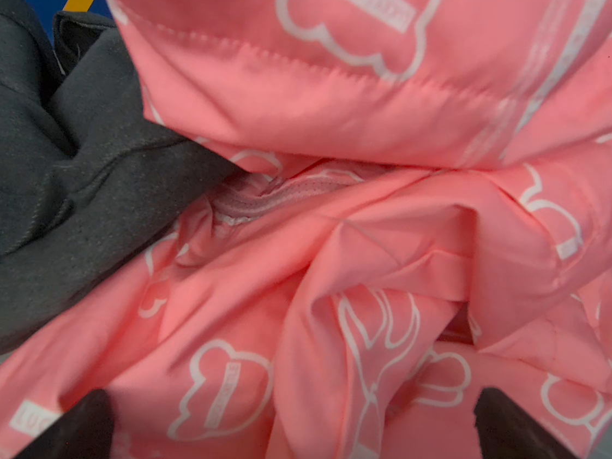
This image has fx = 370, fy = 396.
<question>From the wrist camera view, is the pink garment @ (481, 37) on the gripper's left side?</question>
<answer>Nope.</answer>
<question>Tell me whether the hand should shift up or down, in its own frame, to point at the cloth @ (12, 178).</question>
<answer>up</answer>
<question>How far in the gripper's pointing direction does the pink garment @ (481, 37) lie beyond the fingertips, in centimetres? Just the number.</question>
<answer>1.8</answer>
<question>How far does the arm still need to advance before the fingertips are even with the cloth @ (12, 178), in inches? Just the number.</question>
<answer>3.1</answer>
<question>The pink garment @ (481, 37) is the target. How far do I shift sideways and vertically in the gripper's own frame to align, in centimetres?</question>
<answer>right by 3.9 / up by 8.1</answer>
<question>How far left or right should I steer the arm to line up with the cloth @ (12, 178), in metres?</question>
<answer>left by 0.114</answer>
